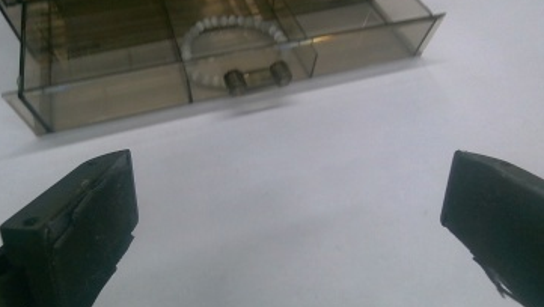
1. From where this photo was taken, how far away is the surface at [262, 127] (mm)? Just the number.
177
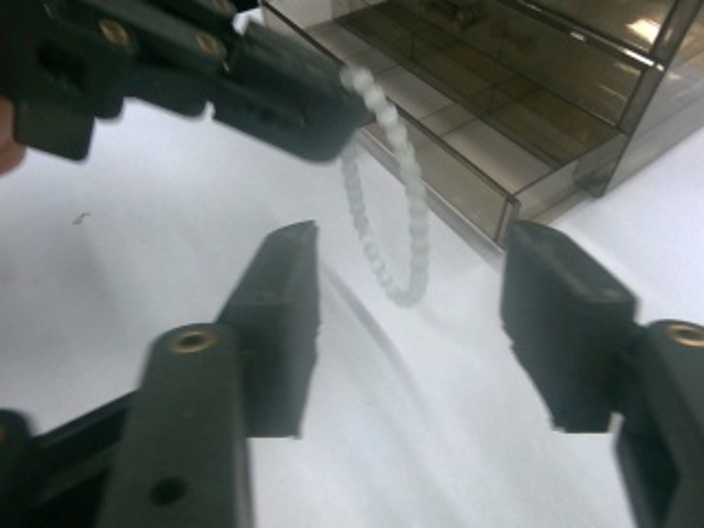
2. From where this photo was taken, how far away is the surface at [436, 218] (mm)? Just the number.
228
